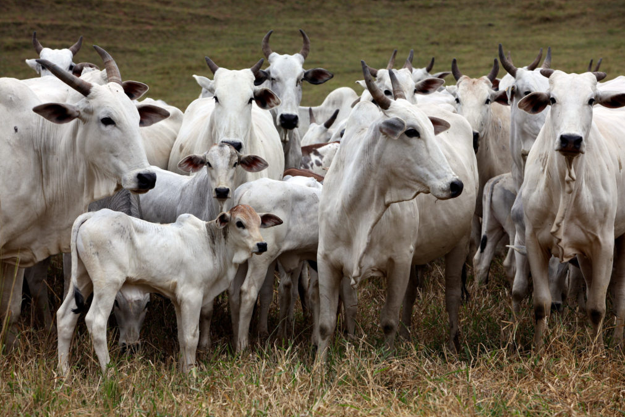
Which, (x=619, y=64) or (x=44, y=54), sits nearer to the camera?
(x=44, y=54)

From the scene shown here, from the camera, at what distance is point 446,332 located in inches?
487

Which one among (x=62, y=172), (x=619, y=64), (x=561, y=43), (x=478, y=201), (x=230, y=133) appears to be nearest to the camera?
(x=62, y=172)

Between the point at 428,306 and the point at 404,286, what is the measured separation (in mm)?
3063

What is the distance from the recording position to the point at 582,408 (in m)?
8.54

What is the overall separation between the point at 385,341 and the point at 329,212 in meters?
0.96

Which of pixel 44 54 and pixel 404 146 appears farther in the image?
pixel 44 54

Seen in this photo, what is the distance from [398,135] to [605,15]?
6125cm

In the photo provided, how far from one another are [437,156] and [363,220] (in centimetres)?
80

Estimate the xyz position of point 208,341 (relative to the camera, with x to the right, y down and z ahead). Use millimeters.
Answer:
(-761, 966, 11726)

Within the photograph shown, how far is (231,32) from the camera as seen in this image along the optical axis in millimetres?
70684

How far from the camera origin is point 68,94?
37.0 feet

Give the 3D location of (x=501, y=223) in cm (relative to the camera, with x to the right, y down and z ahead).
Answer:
(174, 13, 1484)

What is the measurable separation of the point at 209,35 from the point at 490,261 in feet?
184

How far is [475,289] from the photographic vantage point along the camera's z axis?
1428 centimetres

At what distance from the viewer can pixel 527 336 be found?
38.5 feet

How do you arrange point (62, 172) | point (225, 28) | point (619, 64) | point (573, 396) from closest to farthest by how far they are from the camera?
1. point (573, 396)
2. point (62, 172)
3. point (619, 64)
4. point (225, 28)

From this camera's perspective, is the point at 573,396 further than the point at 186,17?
No

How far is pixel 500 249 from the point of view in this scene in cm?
1624

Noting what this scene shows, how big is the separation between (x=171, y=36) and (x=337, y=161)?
5856cm

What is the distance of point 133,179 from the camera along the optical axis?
10.3 m

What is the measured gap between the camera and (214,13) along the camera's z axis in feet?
255

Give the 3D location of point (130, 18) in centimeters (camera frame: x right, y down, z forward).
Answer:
(-826, -861, 7293)
